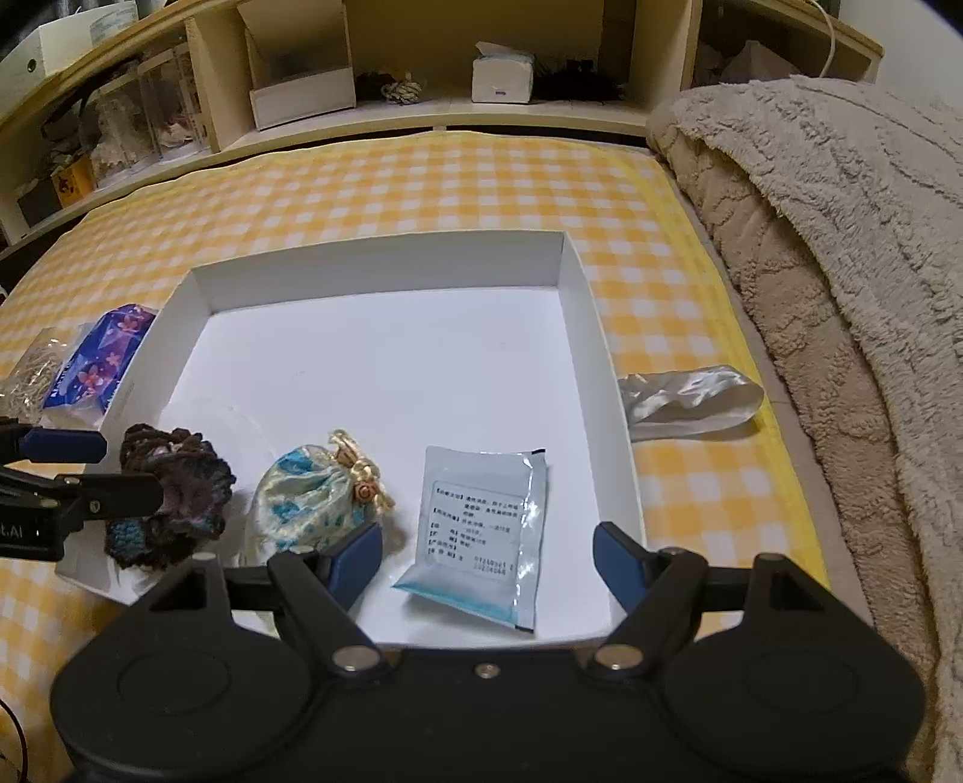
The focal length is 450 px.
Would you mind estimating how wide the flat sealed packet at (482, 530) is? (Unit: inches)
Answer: 2.5
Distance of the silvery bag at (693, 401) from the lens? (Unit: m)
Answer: 0.266
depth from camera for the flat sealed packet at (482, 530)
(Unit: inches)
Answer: 8.6
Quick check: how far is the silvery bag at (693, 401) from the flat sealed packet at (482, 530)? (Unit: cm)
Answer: 15.7
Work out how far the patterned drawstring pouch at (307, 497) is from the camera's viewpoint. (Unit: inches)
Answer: 7.3
